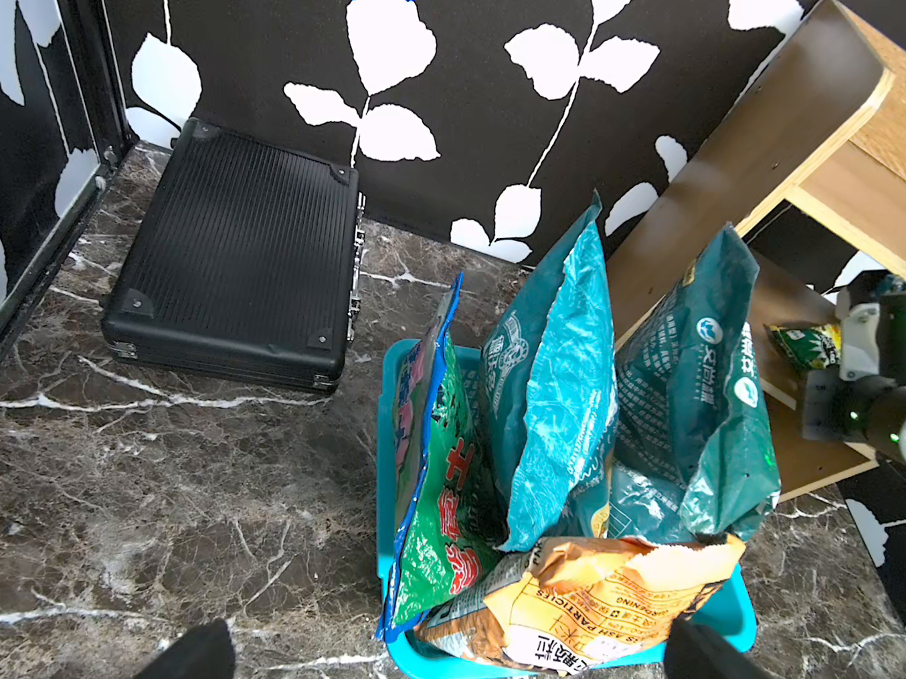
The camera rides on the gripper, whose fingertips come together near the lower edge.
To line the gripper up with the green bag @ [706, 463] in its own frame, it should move 0.15 meters to the right and 0.06 meters down.
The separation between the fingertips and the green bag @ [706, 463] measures 0.22 meters.
